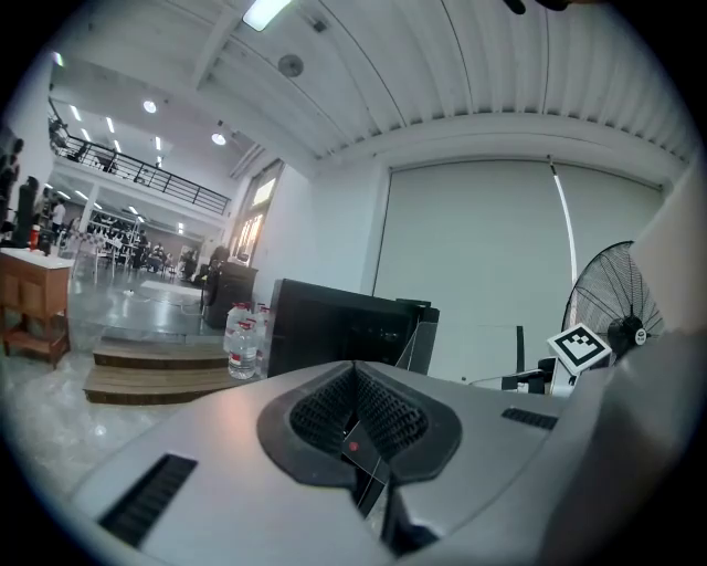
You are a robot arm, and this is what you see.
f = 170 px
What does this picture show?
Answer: It shows a wide-angle view past a gripper with black fingers into a spacious indoor area with a dark screen-like panel, bottles, a fan and wooden steps.
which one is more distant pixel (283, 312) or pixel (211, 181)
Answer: pixel (211, 181)
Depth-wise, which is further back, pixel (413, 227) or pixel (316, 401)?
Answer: pixel (413, 227)
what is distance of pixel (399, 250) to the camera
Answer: approximately 1.67 metres
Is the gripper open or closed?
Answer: The gripper looks closed, with its finger tips together.
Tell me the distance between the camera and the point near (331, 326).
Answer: approximately 0.37 metres
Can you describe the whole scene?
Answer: A gripper with black ridged fingers is in the foreground of a large, bright indoor space with white walls and a corrugated white ceiling. Ahead are a black monitor-like panel, clear bottles with red caps, a black fan and a square black-and-white marker in front of a large pale covering on the wall. To the left, wooden steps and a small wooden cabinet stand near an open area with people and an upper level with a dark railing.
